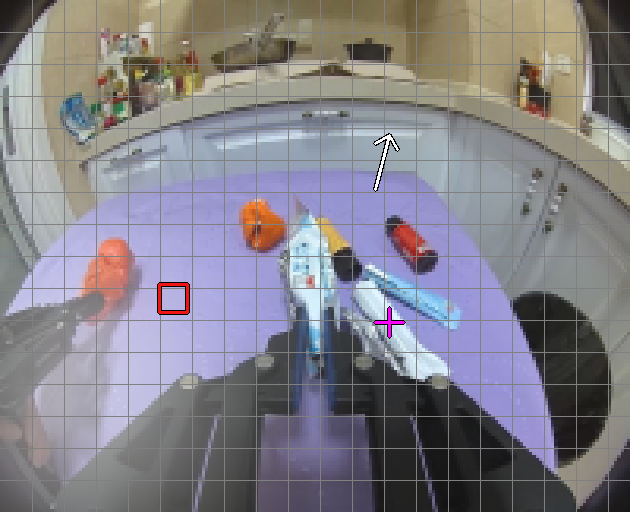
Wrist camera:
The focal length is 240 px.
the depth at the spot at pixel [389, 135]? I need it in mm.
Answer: 625 mm
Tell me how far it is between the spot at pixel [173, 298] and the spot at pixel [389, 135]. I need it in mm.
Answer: 673 mm
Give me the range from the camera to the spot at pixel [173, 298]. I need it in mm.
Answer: 197 mm
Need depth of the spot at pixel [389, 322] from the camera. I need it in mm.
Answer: 153 mm
